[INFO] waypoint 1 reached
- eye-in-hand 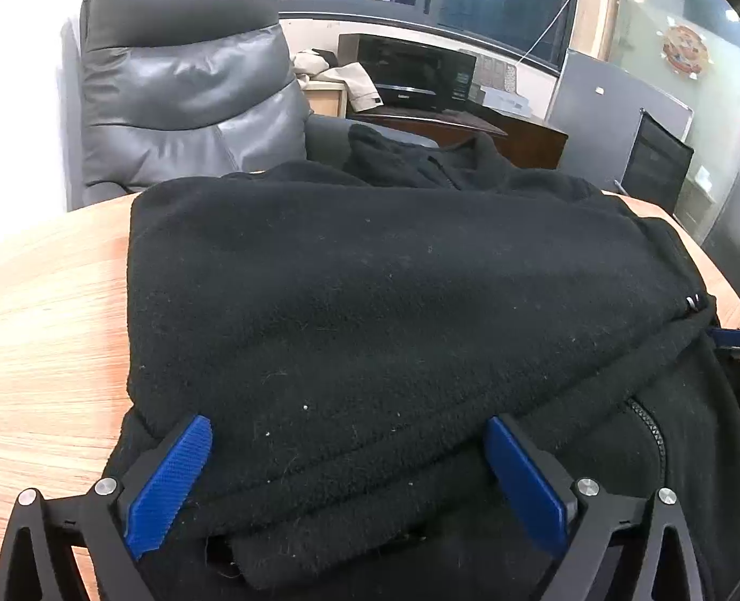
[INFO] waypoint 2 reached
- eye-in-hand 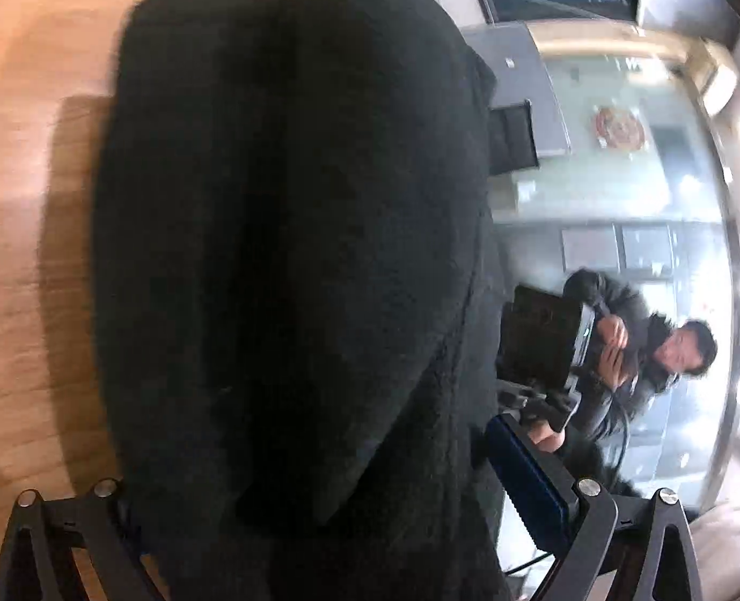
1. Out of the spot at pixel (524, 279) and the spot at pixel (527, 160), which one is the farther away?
the spot at pixel (524, 279)
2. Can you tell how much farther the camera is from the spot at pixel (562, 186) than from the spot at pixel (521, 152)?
29.4 centimeters
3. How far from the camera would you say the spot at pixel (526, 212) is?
174.6 centimeters
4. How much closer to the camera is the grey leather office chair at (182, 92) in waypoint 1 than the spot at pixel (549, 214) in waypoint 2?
115.0 centimeters
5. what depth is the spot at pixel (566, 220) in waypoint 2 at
165.7 centimeters
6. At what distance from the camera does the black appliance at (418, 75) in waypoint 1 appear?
105.6 centimeters
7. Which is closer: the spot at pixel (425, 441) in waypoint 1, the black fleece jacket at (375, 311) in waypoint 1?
the spot at pixel (425, 441) in waypoint 1
